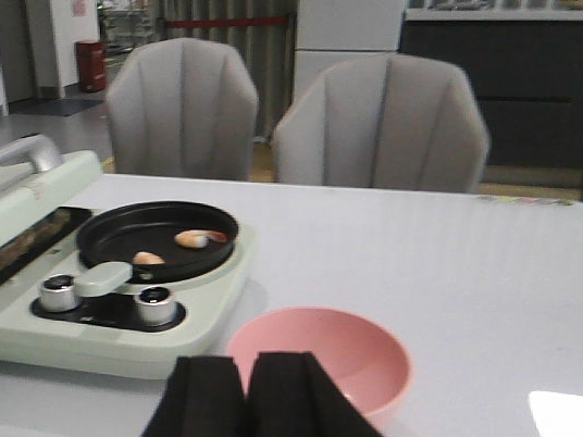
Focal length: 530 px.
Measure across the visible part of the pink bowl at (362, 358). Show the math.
Actual size ≈ 12.9 cm
Edge pixels: (235, 334), (409, 380)
Size in pixels = √((409 - 235)² + (380 - 334)²) = 180 px
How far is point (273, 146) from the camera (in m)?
1.278
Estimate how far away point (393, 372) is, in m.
0.382
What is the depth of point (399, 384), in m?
0.363
